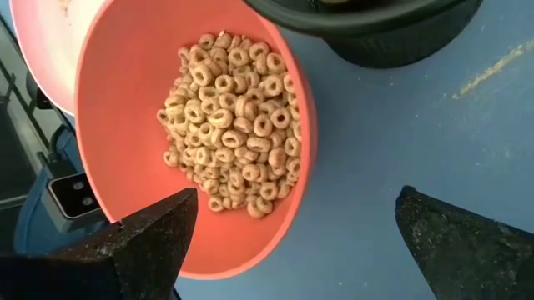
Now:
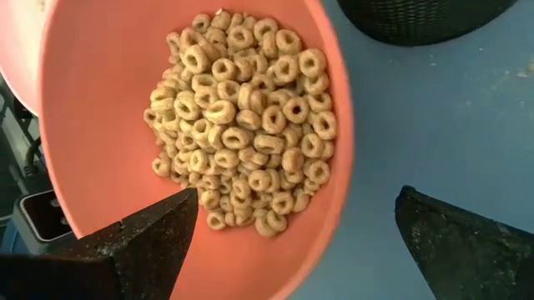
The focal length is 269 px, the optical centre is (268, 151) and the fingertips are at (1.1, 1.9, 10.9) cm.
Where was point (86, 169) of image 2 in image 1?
[110, 159]
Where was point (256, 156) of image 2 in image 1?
[248, 153]
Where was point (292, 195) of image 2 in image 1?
[277, 185]
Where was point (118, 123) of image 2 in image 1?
[135, 121]
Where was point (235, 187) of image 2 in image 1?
[232, 178]
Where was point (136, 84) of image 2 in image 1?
[151, 87]
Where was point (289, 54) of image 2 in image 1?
[276, 73]
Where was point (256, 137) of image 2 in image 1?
[249, 138]
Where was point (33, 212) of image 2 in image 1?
[59, 193]
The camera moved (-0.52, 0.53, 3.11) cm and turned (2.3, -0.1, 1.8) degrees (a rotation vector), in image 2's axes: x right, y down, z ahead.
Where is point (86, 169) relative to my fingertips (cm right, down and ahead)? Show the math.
In image 1: (110, 159)
Lens distortion: small
Corrected for the turn = (110, 159) rotated by (-2.3, 0.1, -1.8) degrees = (111, 175)
Disparity in x = 111 - 86 = 25 px
Pixels from centre = 111 - 268 = -157 px
Depth = (focal length · move right - pixels from centre · move ahead) / disparity = (269 · (-0.52) - (-157) · 3.11) / 25 = (-139.88 - (-488.27)) / 25 = 348.39 / 25 = 13.9 cm
Right of the camera = (x - centre x) · depth / focal length = (86 - 268) · 13.9 / 269 = -9.4 cm
Down from the camera = (y - centre y) · depth / focal length = (169 - 151) · 13.9 / 269 = 0.9 cm
Offset = (right, down, depth) - fingertips = (-9.4, 0.9, 13.9) - (1.1, 1.9, 10.9) = (-10.5, -1.0, 3.0) cm
Between the fingers? no
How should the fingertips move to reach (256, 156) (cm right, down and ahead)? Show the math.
In image 1: (248, 153)
Lens distortion: small
Corrected for the turn = (248, 153) rotated by (-2.3, 0.1, -1.8) degrees = (249, 164)
Disparity in y = 164 - 156 = 8 px, too small to triangulate
Estimated depth ≈ 11.8 cm
Right of the camera = (x - centre x) · depth / focal length = (256 - 268) · 11.8 / 269 = -0.5 cm
Down from the camera = (y - centre y) · depth / focal length = (156 - 151) · 11.8 / 269 = 0.2 cm
Offset = (right, down, depth) - fingertips = (-0.5, 0.2, 11.8) - (1.1, 1.9, 10.9) = (-1.6, -1.7, 0.9) cm
Between the fingers? maybe
